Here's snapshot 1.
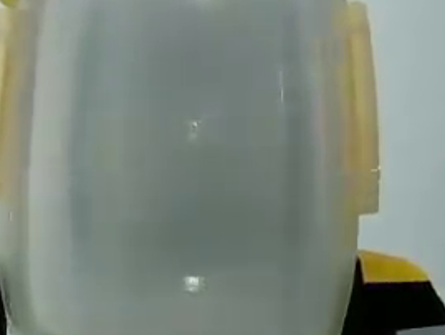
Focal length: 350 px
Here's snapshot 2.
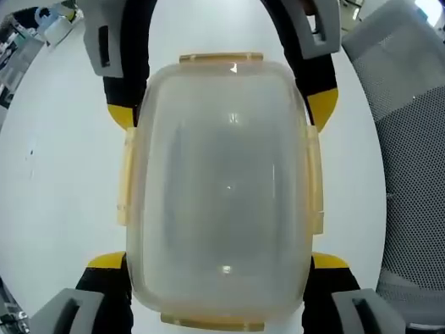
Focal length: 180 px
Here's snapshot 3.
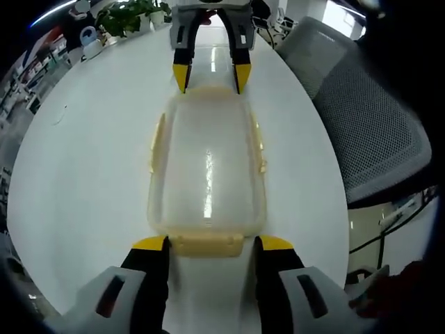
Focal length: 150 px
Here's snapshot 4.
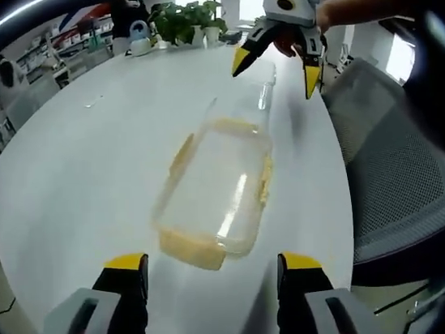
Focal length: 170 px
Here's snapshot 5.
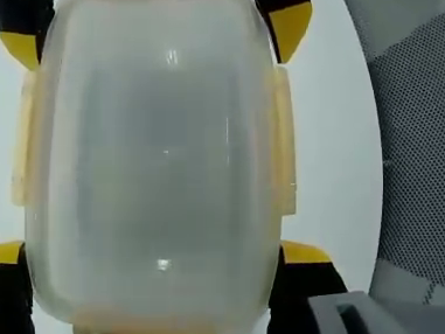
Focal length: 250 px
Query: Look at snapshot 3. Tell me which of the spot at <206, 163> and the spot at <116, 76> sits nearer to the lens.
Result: the spot at <206, 163>
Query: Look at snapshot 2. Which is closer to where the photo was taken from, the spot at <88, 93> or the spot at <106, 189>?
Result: the spot at <106, 189>
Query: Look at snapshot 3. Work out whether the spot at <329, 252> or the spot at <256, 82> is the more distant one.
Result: the spot at <256, 82>
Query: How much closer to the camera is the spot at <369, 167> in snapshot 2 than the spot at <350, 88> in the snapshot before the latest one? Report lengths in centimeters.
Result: 14.7 cm
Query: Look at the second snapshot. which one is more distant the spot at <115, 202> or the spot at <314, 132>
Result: the spot at <115, 202>
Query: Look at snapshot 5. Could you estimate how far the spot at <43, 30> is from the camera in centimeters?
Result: ~7.6 cm
